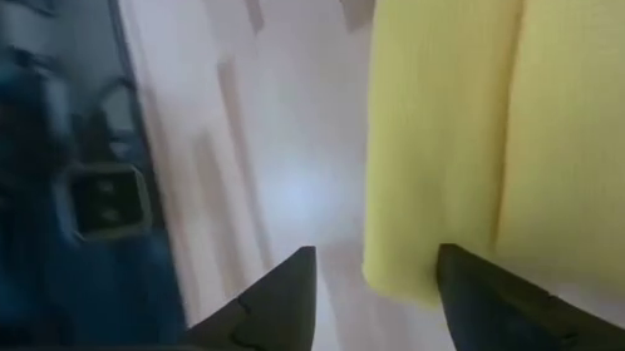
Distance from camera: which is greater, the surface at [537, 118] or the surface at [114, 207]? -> The surface at [114, 207].
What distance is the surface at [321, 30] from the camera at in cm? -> 16.5 cm.
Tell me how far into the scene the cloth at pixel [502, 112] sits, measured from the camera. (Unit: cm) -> 10.2 cm.
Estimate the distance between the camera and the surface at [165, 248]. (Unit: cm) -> 28.1 cm.
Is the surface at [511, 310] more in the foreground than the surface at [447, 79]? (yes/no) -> Yes.
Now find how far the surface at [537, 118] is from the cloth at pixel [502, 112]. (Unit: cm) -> 0.9 cm.
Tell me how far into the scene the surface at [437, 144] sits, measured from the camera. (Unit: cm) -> 10.6 cm.
